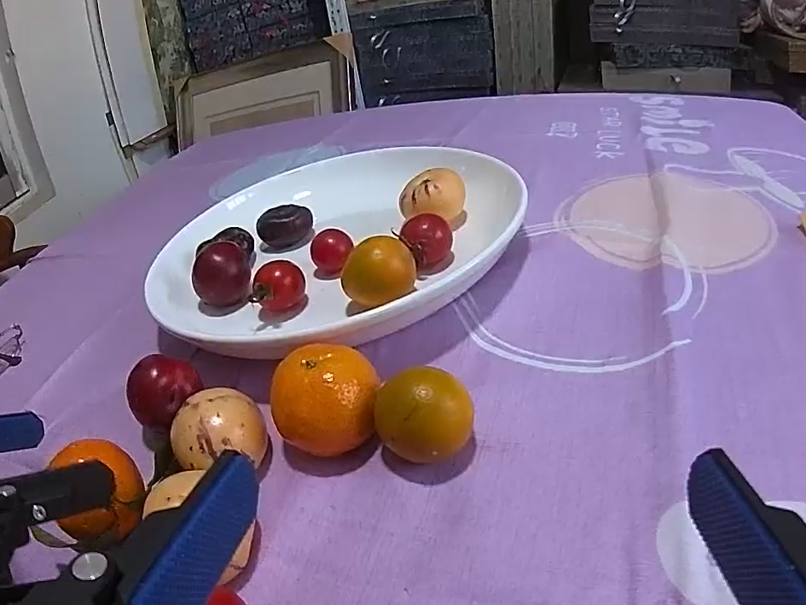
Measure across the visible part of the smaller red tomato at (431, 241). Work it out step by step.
True size ≈ 3.2 cm
Edges: (414, 216), (444, 261)
Size in pixels = √((444 - 414)² + (261 - 216)²) = 54 px
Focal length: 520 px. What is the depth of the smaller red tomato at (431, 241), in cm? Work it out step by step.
Distance from the camera = focal length × true size / size in pixels = 520 × 3.2 / 54 = 30.8 cm
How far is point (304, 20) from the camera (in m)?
1.358
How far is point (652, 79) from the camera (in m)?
1.211
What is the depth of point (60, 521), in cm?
15.1
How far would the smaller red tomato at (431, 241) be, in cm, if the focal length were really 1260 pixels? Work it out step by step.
Distance from the camera = focal length × true size / size in pixels = 1260 × 3.2 / 54 = 74.7 cm
